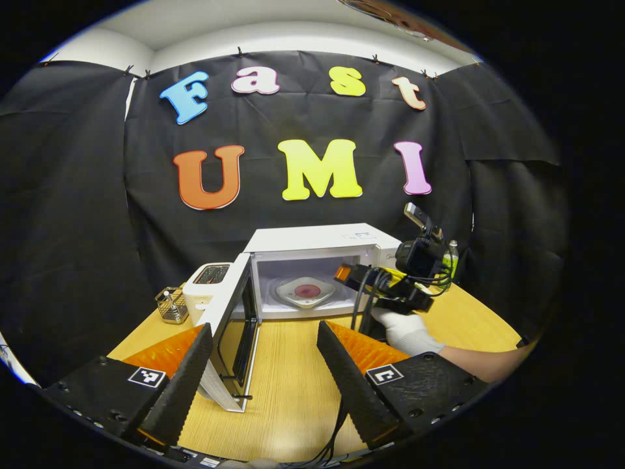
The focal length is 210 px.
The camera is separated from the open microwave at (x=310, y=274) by 74 cm.
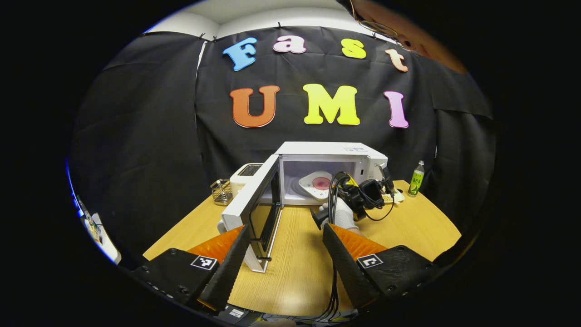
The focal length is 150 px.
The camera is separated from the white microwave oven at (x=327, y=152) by 50 cm.
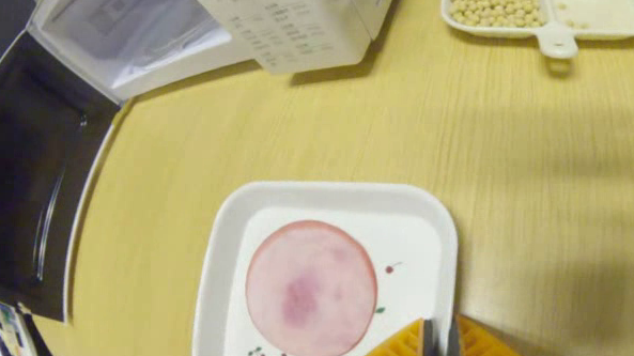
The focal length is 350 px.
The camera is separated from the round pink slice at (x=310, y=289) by 17 cm.
